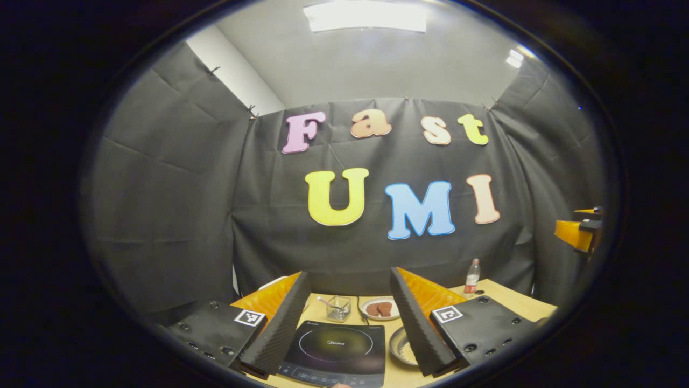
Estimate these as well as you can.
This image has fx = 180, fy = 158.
[request] So how far away from us is pixel (368,235) in this picture in millimeters? Roughly is fine. Don't use digits.
[reply] eight hundred thirty millimetres
[request] Which is further into the scene, pixel (363,143) or pixel (402,258)?
[reply] pixel (363,143)
[request] How far does pixel (302,110) lie from the point of view of this shot in millimeters? Roughly is fine. Don't use digits.
[reply] one thousand one hundred sixty-one millimetres
[request] What's the depth to pixel (402,231) in millimeters? Roughly is fine. Don't use digits.
[reply] eight hundred five millimetres
[request] Find the distance between pixel (242,274) and the camera. I need it in millimeters. Roughly is fine. Don't use digits.
[reply] eight hundred fifty-nine millimetres
[request] What's the length of the vector from pixel (402,231) to pixel (328,227) in millimeters? Roughly is fine. Don't use digits.
[reply] three hundred eighty millimetres
[request] If you measured straight from pixel (302,110) to pixel (402,258) with a ruler, what would you get in millimeters? Roughly is fine. Don't use digits.
[reply] one thousand three hundred twenty-eight millimetres
[request] Please determine how far apart pixel (368,235) and pixel (242,274) are. I need it in millimeters. Roughly is fine. Don't use digits.
[reply] eight hundred forty-eight millimetres
